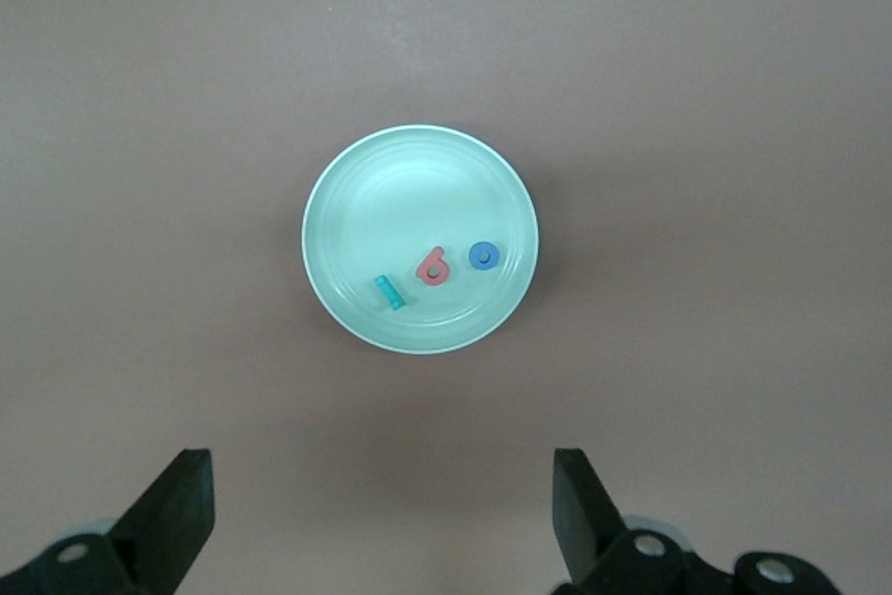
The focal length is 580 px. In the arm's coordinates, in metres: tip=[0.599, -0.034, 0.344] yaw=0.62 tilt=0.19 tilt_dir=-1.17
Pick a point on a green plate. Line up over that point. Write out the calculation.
Green plate: at (414, 190)
Spot straight below the gripper: (425, 206)
Error right in the image ≈ -0.009 m
Error up in the image ≈ 0.015 m
Image right, in the arm's axes = (cos(yaw), sin(yaw)) = (cos(0.62), sin(0.62)) = (0.814, 0.581)
Image up, in the arm's axes = (-sin(yaw), cos(yaw)) = (-0.581, 0.814)
Move = error right × image right + error up × image up = -0.009 × (0.814, 0.581) + 0.015 × (-0.581, 0.814) = (-0.016, 0.007) m
New position = tip + move = (0.599, -0.034) + (-0.016, 0.007) = (0.583, -0.027) m
Length of the move = √((-0.016)² + 0.007²) = 0.017 m
Lined up before moving (within 0.02 m)? 0.017 < 0.02, so yes
